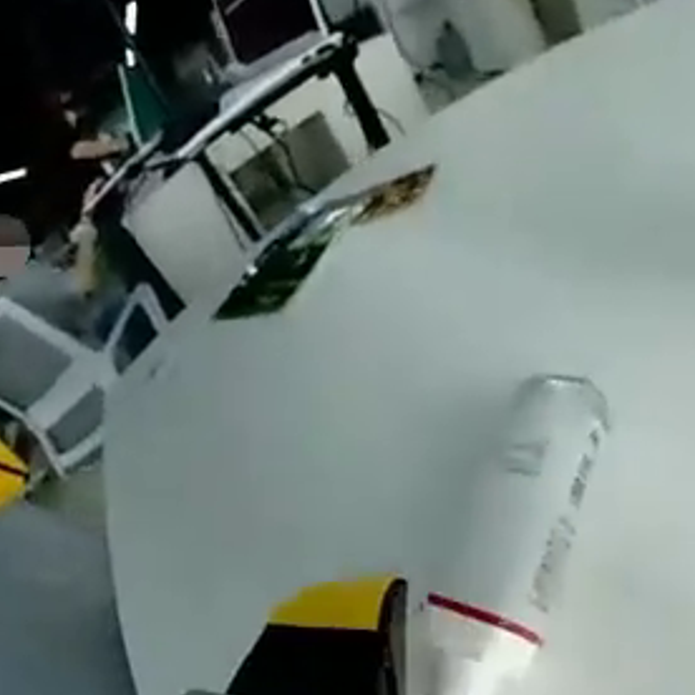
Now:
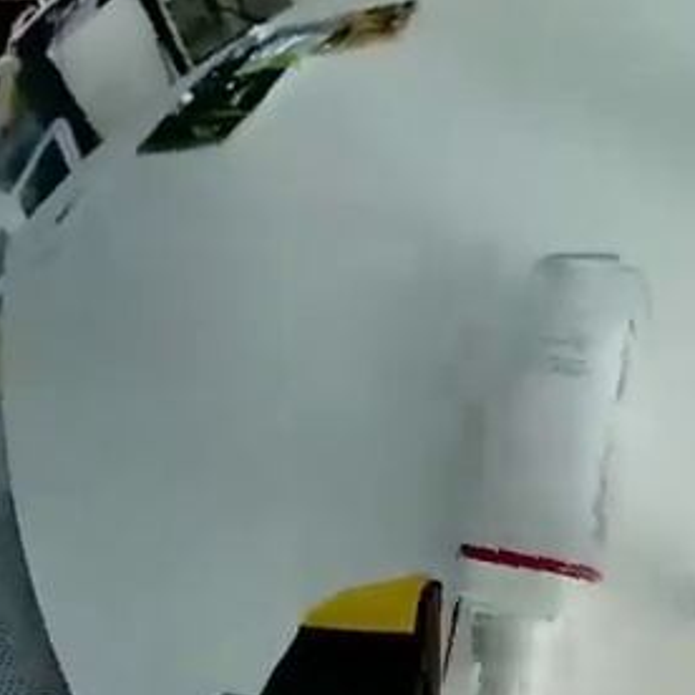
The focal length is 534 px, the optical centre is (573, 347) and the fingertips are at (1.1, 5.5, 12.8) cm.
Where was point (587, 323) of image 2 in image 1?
[545, 432]
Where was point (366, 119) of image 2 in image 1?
[397, 280]
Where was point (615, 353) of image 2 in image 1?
[572, 455]
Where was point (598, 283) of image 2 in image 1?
[558, 399]
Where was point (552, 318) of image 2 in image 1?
[520, 428]
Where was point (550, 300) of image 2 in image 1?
[522, 414]
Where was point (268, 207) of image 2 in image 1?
[323, 361]
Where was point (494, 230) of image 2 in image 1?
[502, 361]
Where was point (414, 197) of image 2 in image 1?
[437, 342]
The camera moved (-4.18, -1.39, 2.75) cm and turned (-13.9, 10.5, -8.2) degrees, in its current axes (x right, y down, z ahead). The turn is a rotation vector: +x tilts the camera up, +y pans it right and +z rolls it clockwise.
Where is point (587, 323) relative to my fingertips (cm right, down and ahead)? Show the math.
Match in image 1: (545, 432)
Lens distortion: small
With the camera's turn undone = (545, 432) rotated by (13.9, -10.5, 8.2) degrees = (442, 290)
Shift in x = 442 - 587 = -145 px
Pixels from centre = 442 - 573 = -131 px
Depth = (focal length × move right - pixels from centre × move ahead) / shift = (534 × (-4.18) - (-131) × 2.75) / (-145) = (-2232.12 - (-360.25)) / (-145) = -1871.87 / (-145) = 12.9 cm
Right of the camera = (x - centre x) × depth / focal length = (587 - 573) × 12.9 / 534 = 0.3 cm
Down from the camera = (y - centre y) × depth / focal length = (323 - 347) × 12.9 / 534 = -0.6 cm
Offset = (right, down, depth) - fingertips = (0.3, -0.6, 12.9) - (1.1, 5.5, 12.8) = (-0.8, -6.1, 0.1) cm
Would closing now pinch that exact spot? no
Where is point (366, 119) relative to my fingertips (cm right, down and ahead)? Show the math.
Match in image 1: (397, 280)
Lens distortion: too large to triangulate
Estimated depth ≈ 23.3 cm
Right of the camera ≈ -10.3 cm
Down from the camera ≈ -11.3 cm
Offset = (right, down, depth) - fingertips = (-10.3, -11.3, 23.3) - (1.1, 5.5, 12.8) = (-11.4, -16.8, 10.5) cm
Would closing now pinch that exact spot? no
